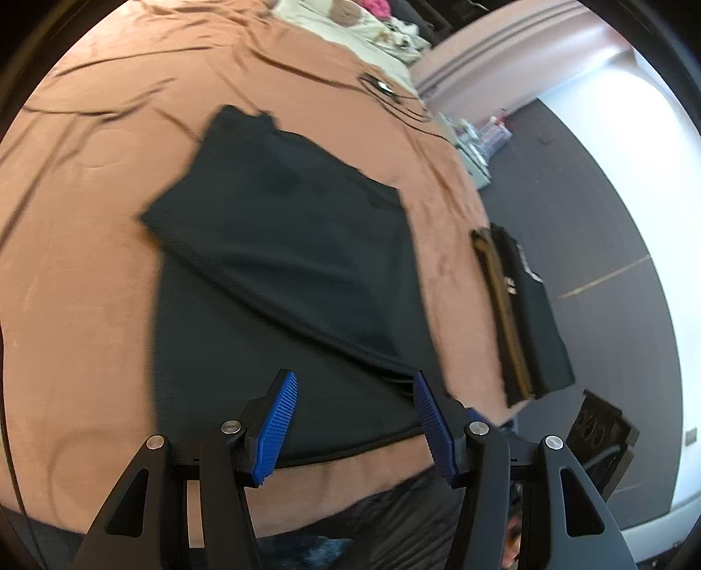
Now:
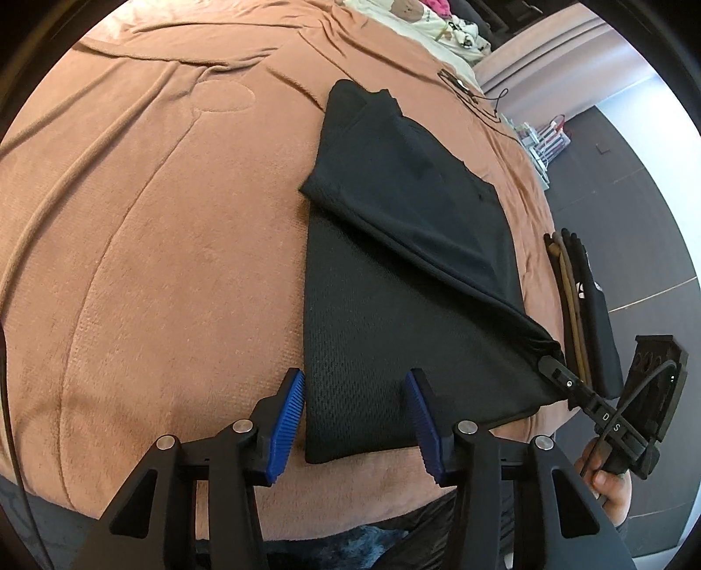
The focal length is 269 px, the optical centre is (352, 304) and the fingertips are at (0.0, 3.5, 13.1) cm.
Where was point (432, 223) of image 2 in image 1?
[287, 246]
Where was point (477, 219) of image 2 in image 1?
[365, 228]
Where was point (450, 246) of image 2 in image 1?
[298, 268]
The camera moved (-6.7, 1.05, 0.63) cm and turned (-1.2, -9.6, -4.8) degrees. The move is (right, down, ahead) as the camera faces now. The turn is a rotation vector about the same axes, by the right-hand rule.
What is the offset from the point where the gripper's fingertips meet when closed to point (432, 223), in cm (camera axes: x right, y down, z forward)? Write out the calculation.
Match in image 1: (287, 246)
Lens distortion: small
Without the rotation = (287, 246) rotated by (1.2, 9.6, 4.8) degrees = (338, 238)
Shift in x = 338 - 432 = -94 px
Pixels from centre = 338 - 352 = -14 px
Depth = (focal length * move right - pixels from centre * move ahead) / shift = (269 * (-6.7) - (-14) * 0.63) / (-94) = (-1802.3 - (-8.82)) / (-94) = -1793.48 / (-94) = 19.1 cm
Right of the camera ~ 6.0 cm
Down from the camera ~ -6.0 cm
Offset = (right, down, depth) - fingertips = (6.0, -6.0, 19.1) - (0.0, 3.5, 13.1) = (6.0, -9.5, 6.0) cm
Between the fingers? no
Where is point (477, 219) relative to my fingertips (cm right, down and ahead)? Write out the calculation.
Match in image 1: (365, 228)
Lens distortion: too large to triangulate
Depth ~ 24.4 cm
Right of the camera ~ 12.8 cm
Down from the camera ~ -8.7 cm
Offset = (right, down, depth) - fingertips = (12.8, -8.7, 24.4) - (0.0, 3.5, 13.1) = (12.8, -12.2, 11.3) cm
Between the fingers? no
